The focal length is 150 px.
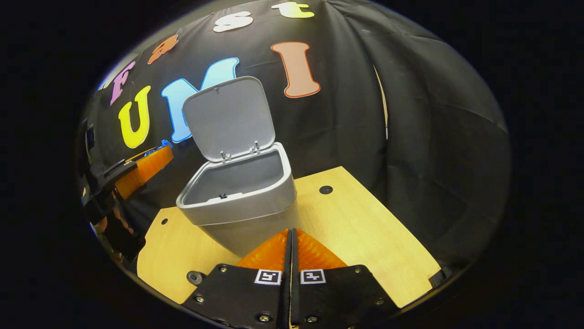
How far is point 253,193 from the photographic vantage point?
184 millimetres

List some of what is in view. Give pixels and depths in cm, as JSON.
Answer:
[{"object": "wooden desktop", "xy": [365, 228], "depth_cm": 34.3}, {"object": "bin", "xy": [237, 201], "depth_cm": 18.1}]

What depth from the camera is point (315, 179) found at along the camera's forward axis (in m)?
0.653

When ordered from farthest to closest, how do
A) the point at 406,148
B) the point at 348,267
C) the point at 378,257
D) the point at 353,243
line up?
the point at 406,148 > the point at 353,243 > the point at 378,257 > the point at 348,267

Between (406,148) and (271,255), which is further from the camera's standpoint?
(406,148)

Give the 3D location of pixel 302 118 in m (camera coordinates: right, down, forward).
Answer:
(0.040, -0.233, 0.557)

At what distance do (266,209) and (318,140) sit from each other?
1.646 ft

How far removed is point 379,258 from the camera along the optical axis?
0.241 metres

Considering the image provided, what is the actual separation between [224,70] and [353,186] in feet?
2.363

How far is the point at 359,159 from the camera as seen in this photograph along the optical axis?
26.32 inches

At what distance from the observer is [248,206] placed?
18.8 centimetres

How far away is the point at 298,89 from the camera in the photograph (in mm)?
490

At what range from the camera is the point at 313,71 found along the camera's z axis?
0.465 m

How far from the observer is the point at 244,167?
357 mm

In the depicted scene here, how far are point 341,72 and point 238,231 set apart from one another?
0.721 meters

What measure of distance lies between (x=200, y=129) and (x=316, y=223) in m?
0.439

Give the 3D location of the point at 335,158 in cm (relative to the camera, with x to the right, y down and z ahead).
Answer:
(21.4, -5.7, 70.0)

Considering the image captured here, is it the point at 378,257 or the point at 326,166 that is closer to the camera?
the point at 378,257
